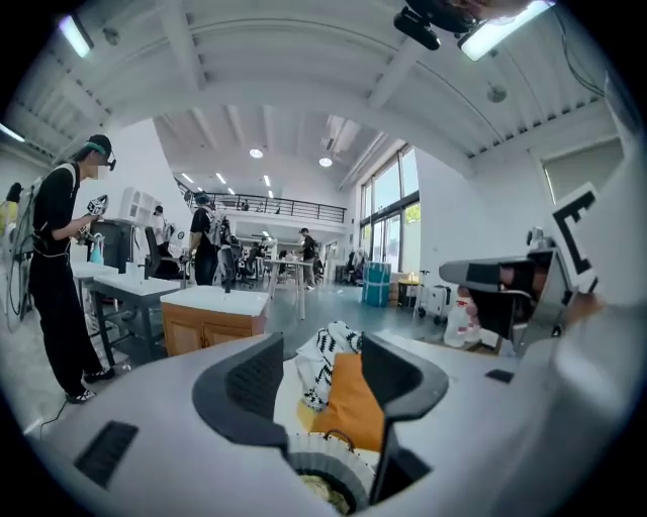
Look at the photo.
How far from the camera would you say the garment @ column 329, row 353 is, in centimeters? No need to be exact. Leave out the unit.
94
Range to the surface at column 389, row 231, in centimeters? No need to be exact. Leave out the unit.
475
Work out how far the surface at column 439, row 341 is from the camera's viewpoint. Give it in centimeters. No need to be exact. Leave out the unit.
150
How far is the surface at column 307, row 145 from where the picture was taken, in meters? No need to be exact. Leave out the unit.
5.22
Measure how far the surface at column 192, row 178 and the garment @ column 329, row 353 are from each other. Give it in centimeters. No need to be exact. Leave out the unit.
895
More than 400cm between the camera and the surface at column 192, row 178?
Yep
